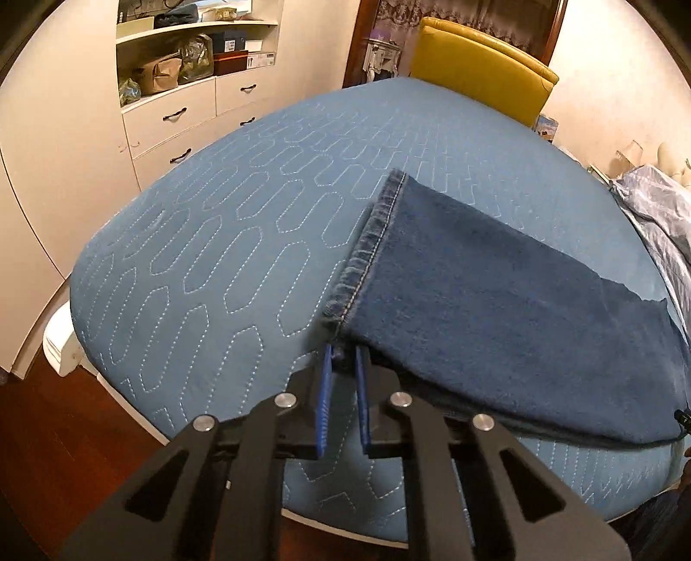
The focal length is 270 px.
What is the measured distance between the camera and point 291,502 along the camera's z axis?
3.31 inches

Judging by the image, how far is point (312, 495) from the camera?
0.09 m

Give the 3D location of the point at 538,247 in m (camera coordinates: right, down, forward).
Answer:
(0.189, -0.036, 0.213)

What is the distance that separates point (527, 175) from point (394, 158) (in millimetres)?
318

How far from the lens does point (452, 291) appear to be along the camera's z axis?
0.15 meters

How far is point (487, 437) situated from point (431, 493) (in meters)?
0.02

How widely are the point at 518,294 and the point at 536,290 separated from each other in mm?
27

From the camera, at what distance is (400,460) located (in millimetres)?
102

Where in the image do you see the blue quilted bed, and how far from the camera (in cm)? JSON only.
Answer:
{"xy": [225, 242], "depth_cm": 16.5}

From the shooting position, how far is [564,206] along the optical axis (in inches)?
14.13

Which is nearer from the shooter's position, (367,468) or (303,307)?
(367,468)

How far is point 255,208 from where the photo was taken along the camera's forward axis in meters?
0.19

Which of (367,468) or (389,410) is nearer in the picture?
(389,410)

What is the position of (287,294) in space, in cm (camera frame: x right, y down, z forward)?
(-3.3, 0.6, 14.9)

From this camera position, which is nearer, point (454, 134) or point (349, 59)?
point (454, 134)

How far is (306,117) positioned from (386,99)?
1.003 ft

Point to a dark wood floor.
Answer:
(65, 440)

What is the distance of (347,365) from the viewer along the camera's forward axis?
121 millimetres

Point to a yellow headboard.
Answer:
[480,69]

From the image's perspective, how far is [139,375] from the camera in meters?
0.10
